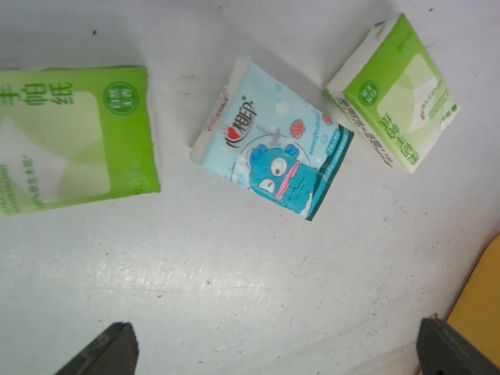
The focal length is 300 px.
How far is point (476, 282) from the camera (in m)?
0.278
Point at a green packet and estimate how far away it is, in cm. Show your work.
Location: (35, 139)
Endpoints: (21, 70), (37, 210)
Apparent size = sqrt((37 - 21)^2 + (210 - 70)^2) = 141 px
Physical size: about 4.8 cm
Depth = focal length * physical size / apparent size = 300 * 4.8 / 141 = 10.2 cm
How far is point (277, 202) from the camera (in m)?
0.156
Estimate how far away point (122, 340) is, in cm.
8.8
